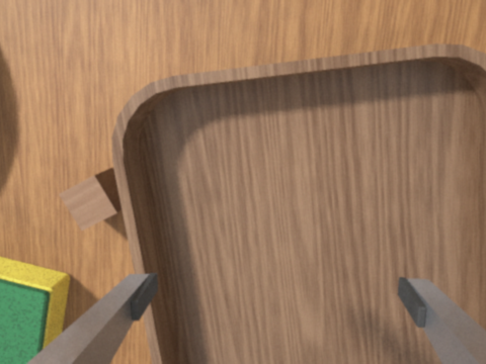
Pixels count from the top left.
1. Depth of the sponge at pixel [1, 310] from the viewer?
About 255 mm.
2. Can you tell how far the block at pixel [93, 199] is from the camera?
About 238 mm.
3. Is the tray at pixel [322, 204] nearer than 590 mm to the camera or not?
Yes.
4. The point at [391, 95] nearer to the lens than the point at [263, 321]?
Yes.
5. how far is it the block at pixel [93, 199] to the sponge at pixel [1, 310]
About 95 mm.
